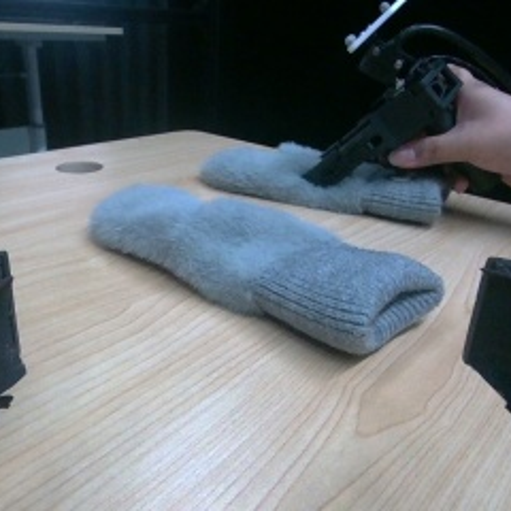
length (the grey mitten @ (258,260)): 20.8 cm
distance camera to the grey mitten @ (258,260): 25.4 cm
